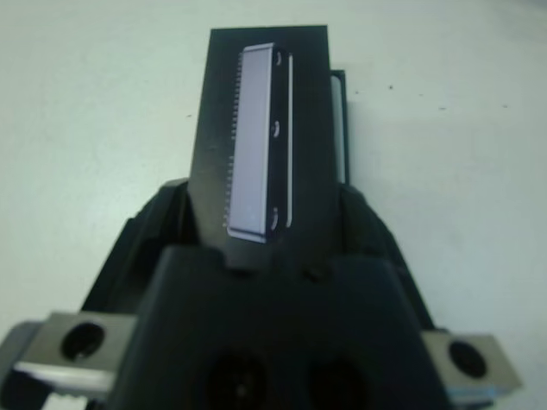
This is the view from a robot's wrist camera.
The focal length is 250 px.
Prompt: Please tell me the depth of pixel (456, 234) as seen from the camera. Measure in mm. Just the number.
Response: 156

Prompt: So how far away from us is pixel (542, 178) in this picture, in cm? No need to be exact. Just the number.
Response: 17

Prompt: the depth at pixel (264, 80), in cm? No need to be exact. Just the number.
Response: 11

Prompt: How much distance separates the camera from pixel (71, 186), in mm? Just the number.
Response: 165

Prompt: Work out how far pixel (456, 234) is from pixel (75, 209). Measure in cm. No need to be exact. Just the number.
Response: 24

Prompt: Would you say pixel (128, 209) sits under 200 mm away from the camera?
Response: Yes.

